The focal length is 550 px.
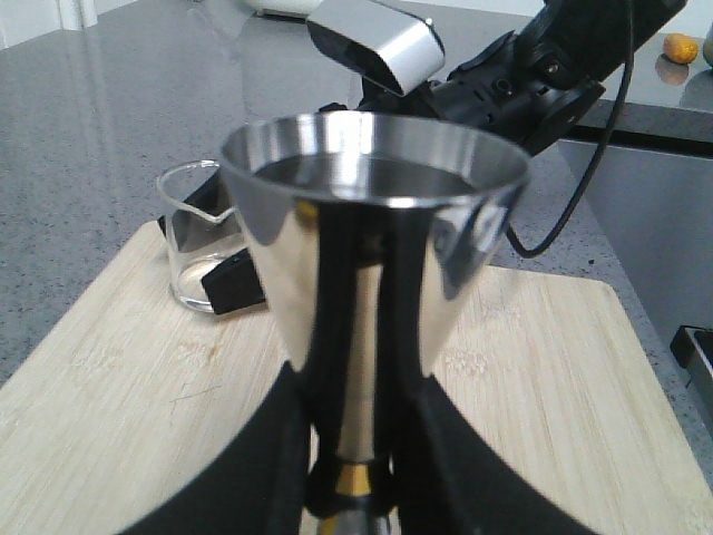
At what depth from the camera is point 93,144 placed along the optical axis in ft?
1.503

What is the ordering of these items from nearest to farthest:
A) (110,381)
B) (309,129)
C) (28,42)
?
(309,129)
(110,381)
(28,42)

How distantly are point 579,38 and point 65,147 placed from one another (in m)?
0.387

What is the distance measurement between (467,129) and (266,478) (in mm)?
66

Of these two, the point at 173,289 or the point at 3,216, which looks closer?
the point at 173,289

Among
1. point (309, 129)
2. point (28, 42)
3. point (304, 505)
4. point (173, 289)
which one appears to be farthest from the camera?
point (28, 42)

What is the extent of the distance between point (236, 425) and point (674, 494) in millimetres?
169

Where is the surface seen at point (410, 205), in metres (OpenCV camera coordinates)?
(0.006, -0.005, 0.063)

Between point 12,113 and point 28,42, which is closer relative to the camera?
point 12,113

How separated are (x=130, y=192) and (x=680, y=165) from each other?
0.701 meters

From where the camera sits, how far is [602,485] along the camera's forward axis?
21.0cm

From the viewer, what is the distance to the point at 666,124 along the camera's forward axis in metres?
0.733

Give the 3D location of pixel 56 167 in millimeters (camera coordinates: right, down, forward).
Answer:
(-226, -58, 417)

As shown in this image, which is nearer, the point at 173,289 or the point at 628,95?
the point at 173,289

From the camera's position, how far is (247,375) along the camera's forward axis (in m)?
0.239

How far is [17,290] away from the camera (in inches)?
11.71

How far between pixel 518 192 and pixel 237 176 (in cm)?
3.6

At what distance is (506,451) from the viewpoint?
21.8 cm

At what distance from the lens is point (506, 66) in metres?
0.318

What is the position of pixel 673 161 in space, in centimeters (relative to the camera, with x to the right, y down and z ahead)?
(42.7, -11.4, 75.0)

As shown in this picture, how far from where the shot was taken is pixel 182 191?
0.879ft

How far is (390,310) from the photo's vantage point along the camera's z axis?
0.234 feet

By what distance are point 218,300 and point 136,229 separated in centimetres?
13.6
